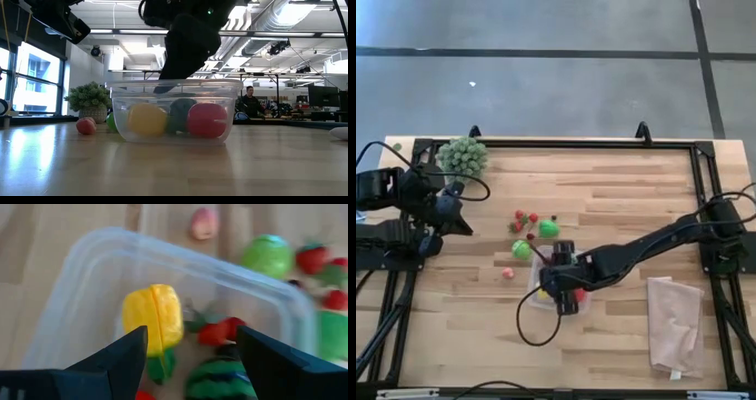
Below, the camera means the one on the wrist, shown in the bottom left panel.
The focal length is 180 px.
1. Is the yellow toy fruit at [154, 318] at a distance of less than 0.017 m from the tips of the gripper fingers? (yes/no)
no
